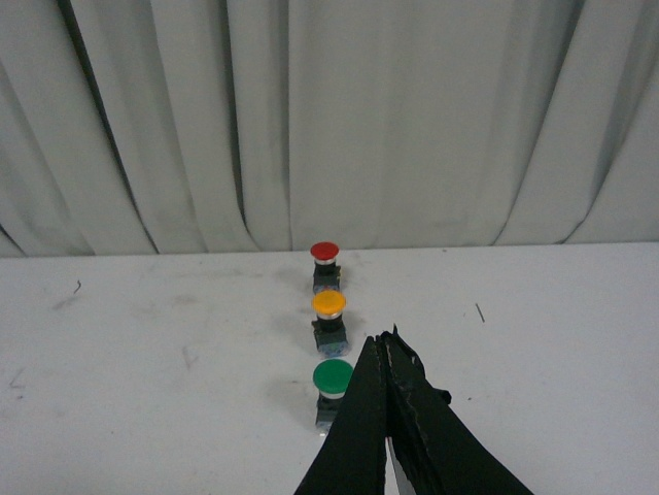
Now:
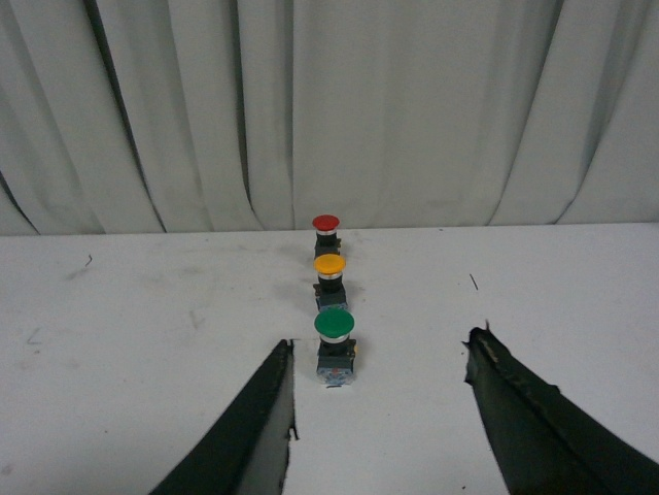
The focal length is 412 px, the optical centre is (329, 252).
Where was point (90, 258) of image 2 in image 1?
[78, 284]
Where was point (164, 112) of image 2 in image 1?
[151, 134]
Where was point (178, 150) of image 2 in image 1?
[168, 171]
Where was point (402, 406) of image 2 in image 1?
hidden
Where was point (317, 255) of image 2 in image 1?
[316, 288]
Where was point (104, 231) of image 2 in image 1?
[94, 253]
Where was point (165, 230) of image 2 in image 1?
[157, 251]
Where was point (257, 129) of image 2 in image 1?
[251, 151]
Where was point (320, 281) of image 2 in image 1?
[319, 319]
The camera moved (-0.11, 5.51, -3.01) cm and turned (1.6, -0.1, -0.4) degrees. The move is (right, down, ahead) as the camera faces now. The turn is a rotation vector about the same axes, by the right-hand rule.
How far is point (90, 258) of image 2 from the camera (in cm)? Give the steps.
In image 1: (78, 284)
Lens distortion: small
With the camera's turn undone = (78, 284) rotated by (-1.6, 0.1, 0.4) degrees = (78, 294)
Shift in y = 294 - 258 = 36 px
Pixels from centre = 294 - 252 = 42 px
Depth = (focal length × move down - pixels from centre × move ahead) / shift = (412 × 5.51 - 42 × (-3.01)) / 36 = (2270.12 - (-126.42)) / 36 = 2396.54 / 36 = 66.6 cm
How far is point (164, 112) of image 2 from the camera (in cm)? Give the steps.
In image 1: (151, 134)
Lens distortion: small
With the camera's turn undone = (151, 134) rotated by (-1.6, 0.1, 0.4) degrees = (154, 145)
Shift in y = 145 - 112 = 33 px
Pixels from centre = 145 - 252 = -107 px
Depth = (focal length × move down - pixels from centre × move ahead) / shift = (412 × 5.51 - (-107) × (-3.01)) / 33 = (2270.12 - 322.07) / 33 = 1948.05 / 33 = 59.0 cm
